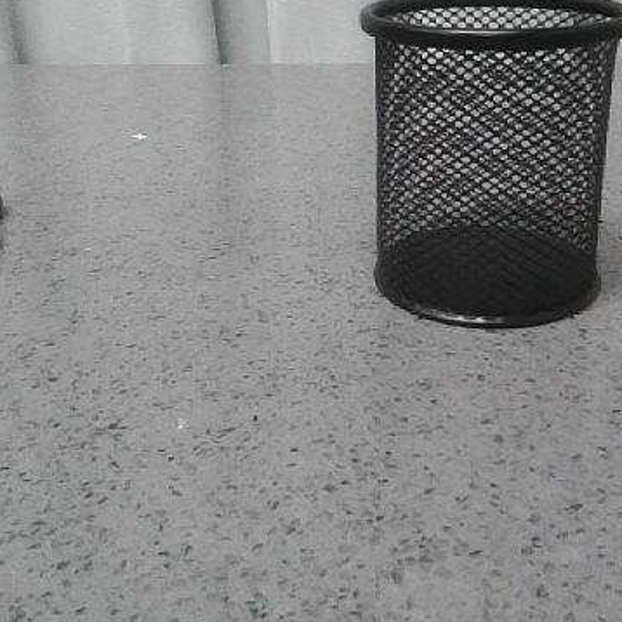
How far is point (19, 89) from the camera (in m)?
0.686
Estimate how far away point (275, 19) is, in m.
0.666
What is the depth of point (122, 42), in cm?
70.5
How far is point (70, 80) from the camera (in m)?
0.711
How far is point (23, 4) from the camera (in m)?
0.697
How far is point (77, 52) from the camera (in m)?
0.704
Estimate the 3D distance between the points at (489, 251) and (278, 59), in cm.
45.6
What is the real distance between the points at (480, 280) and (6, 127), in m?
0.551
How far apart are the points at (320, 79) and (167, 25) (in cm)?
12.4
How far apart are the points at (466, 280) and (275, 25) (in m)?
0.451
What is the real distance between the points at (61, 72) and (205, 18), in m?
0.141
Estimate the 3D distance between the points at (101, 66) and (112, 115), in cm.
4.3
